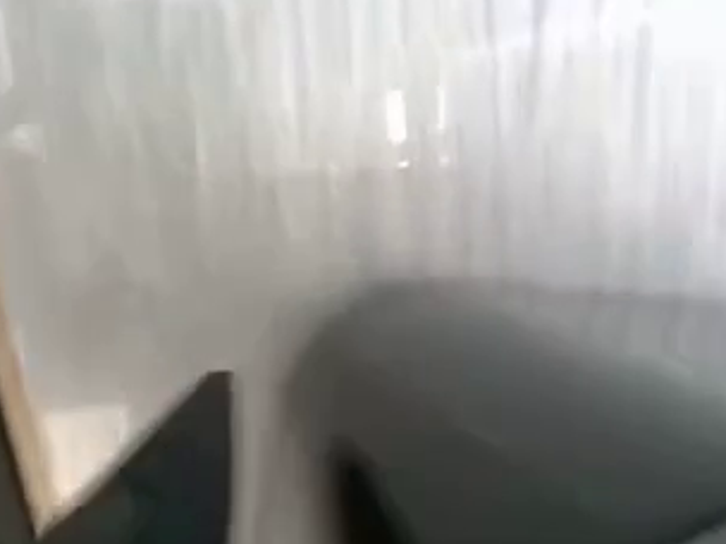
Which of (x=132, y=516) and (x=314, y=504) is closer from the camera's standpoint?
(x=132, y=516)

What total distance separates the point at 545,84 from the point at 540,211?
0.74 inches

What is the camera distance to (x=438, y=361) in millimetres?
127

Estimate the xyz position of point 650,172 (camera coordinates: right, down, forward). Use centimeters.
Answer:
(4.3, -1.5, 12.9)

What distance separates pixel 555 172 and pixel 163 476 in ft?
0.259

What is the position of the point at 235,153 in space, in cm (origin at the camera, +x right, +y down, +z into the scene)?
(-1.9, -1.7, 11.3)

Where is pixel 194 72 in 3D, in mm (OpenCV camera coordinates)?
(-24, -28, 110)

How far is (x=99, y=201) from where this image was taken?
110mm

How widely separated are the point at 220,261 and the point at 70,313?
0.079 feet

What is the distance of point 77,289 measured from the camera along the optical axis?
0.367 feet

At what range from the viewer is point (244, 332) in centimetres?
12.0

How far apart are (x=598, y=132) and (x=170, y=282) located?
0.224ft

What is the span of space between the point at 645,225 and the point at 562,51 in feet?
0.100

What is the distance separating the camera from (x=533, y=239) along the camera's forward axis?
0.417 ft

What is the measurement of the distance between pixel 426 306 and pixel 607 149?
3.6 centimetres

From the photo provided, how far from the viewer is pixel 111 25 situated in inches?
4.11

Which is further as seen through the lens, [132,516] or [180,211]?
[180,211]

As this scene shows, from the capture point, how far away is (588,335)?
13.3cm

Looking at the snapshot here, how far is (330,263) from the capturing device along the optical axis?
0.121 metres

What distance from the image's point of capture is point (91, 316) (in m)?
0.113

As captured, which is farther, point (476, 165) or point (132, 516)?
point (476, 165)
